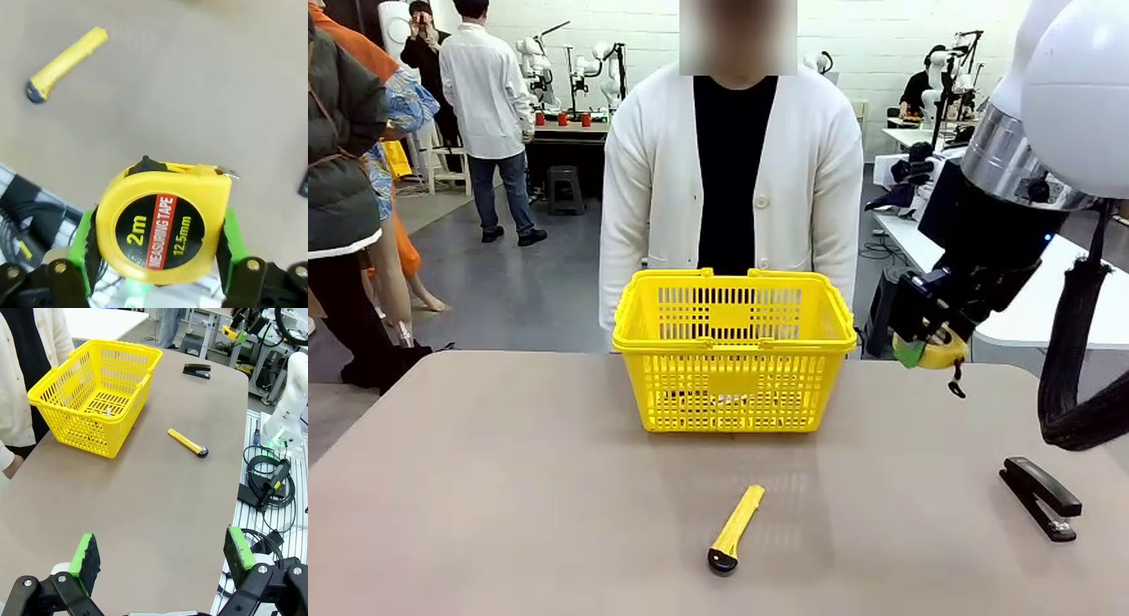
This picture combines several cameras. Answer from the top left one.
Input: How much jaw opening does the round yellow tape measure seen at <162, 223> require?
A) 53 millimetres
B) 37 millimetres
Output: A)
